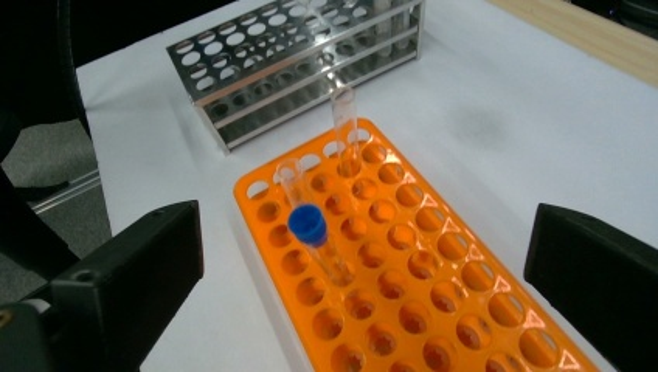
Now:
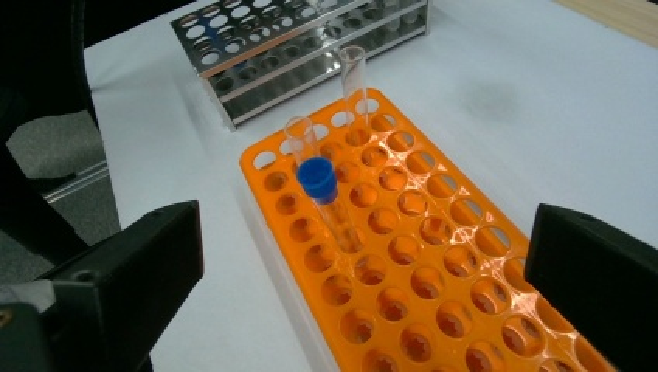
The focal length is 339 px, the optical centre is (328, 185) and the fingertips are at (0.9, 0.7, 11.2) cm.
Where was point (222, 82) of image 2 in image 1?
[217, 108]
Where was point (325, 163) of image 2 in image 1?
[315, 211]
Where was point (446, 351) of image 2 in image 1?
out of view
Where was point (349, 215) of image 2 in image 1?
[339, 250]
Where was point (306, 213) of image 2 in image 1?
[298, 246]
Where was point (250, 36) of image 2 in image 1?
[245, 62]
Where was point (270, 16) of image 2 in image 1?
[265, 42]
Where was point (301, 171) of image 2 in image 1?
[293, 217]
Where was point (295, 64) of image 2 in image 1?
[290, 89]
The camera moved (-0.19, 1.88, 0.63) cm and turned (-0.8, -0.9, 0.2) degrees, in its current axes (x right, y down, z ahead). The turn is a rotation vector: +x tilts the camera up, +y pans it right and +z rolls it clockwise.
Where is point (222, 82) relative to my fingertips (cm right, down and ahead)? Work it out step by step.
Match in image 1: (217, 108)
Lens distortion: small
With the camera's turn undone = (217, 108) rotated by (0.8, 0.9, -0.2) degrees = (222, 104)
Shift in y = 104 - 82 = 22 px
Pixels from centre = 104 - 185 = -81 px
Depth = (focal length * move down - pixels from centre * move ahead) / shift = (339 * 1.88 - (-81) * 0.63) / 22 = (637.32 - (-51.03)) / 22 = 688.35 / 22 = 31.3 cm
Right of the camera = (x - centre x) * depth / focal length = (222 - 328) * 31.3 / 339 = -9.8 cm
Down from the camera = (y - centre y) * depth / focal length = (82 - 185) * 31.3 / 339 = -9.5 cm
From the fingertips = (right, down, depth) - fingertips = (-9.8, -9.5, 31.3) - (0.9, 0.7, 11.2) = (-10.7, -10.2, 20.1) cm
Between the fingers? no
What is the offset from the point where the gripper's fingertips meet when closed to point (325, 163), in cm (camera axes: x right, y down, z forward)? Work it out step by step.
Match in image 1: (315, 211)
Lens distortion: small
With the camera's turn undone = (315, 211) rotated by (0.8, 0.9, -0.2) degrees = (320, 206)
Shift in y = 206 - 163 = 43 px
Pixels from centre = 206 - 185 = 21 px
Depth = (focal length * move down - pixels from centre * move ahead) / shift = (339 * 1.88 - 21 * 0.63) / 43 = (637.32 - 13.23) / 43 = 624.09 / 43 = 14.5 cm
Right of the camera = (x - centre x) * depth / focal length = (325 - 328) * 14.5 / 339 = -0.1 cm
Down from the camera = (y - centre y) * depth / focal length = (163 - 185) * 14.5 / 339 = -0.9 cm
From the fingertips = (right, down, depth) - fingertips = (-0.1, -0.9, 14.5) - (0.9, 0.7, 11.2) = (-1.0, -1.6, 3.3) cm
Between the fingers? no
